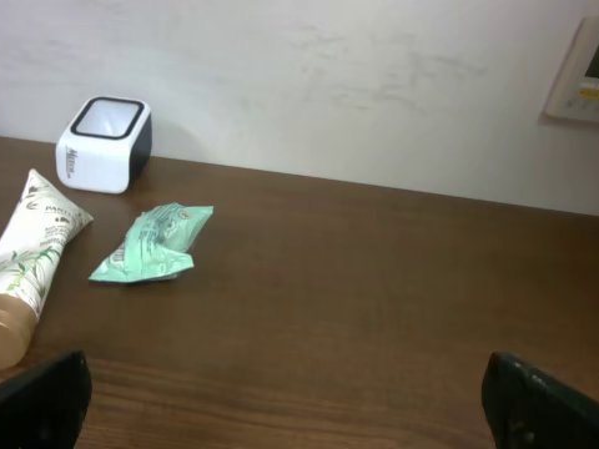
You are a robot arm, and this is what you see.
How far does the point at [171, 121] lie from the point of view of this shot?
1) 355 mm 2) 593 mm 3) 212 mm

2) 593 mm

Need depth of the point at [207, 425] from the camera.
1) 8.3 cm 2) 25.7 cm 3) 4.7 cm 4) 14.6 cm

2) 25.7 cm

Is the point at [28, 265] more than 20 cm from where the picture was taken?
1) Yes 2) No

1) Yes

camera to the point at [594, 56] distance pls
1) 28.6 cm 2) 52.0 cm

2) 52.0 cm

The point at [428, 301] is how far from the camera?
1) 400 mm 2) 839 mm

1) 400 mm

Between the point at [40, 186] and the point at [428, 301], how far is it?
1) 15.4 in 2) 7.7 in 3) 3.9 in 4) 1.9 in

1) 15.4 in

